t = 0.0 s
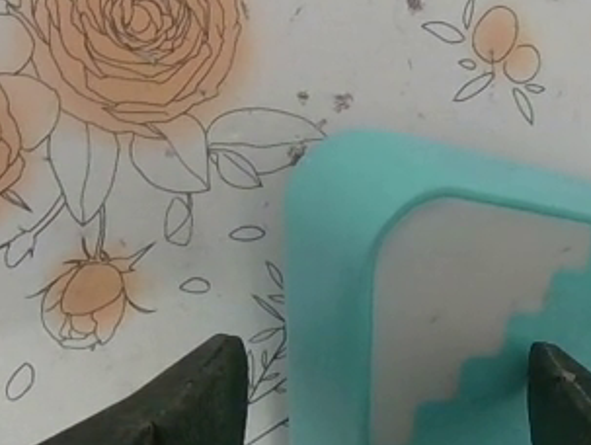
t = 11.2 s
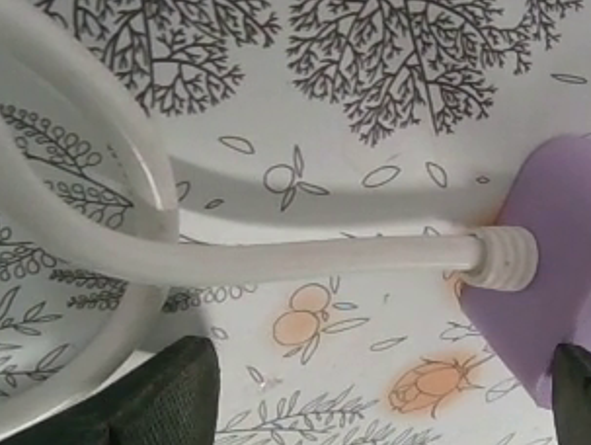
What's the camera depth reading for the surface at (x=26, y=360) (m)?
I'd say 0.143 m.
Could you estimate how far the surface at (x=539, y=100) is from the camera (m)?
I'd estimate 0.148 m.
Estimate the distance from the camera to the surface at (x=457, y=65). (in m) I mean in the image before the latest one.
It's 0.171 m away.
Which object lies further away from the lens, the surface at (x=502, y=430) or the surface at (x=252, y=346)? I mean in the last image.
The surface at (x=502, y=430) sits farther back.
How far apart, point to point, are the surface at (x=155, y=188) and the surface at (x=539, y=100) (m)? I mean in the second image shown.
approx 0.077 m
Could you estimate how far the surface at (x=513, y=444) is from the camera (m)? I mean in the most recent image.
That's 0.214 m.
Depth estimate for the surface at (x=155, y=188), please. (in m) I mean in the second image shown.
Depth: 0.124 m.
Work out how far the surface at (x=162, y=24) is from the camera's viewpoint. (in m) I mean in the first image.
Approximately 0.151 m.
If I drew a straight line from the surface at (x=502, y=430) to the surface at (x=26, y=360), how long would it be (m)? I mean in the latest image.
That's roughly 0.130 m.
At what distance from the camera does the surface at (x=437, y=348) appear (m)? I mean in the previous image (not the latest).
About 0.132 m from the camera.
